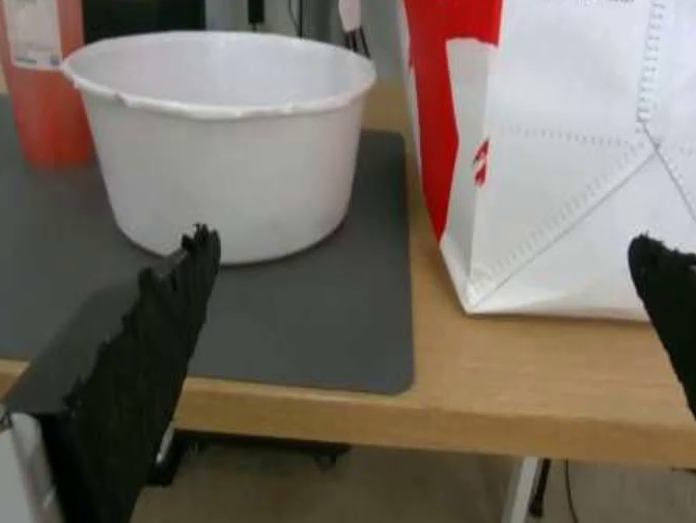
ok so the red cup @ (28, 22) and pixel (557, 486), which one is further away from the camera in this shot pixel (557, 486)
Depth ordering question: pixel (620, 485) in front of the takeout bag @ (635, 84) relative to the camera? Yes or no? no
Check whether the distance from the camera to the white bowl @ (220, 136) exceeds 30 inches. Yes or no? no
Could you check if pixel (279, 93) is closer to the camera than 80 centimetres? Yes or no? yes
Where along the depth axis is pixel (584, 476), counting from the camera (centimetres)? 127.1 centimetres
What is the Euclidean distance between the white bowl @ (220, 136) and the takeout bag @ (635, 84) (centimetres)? 24.3 centimetres
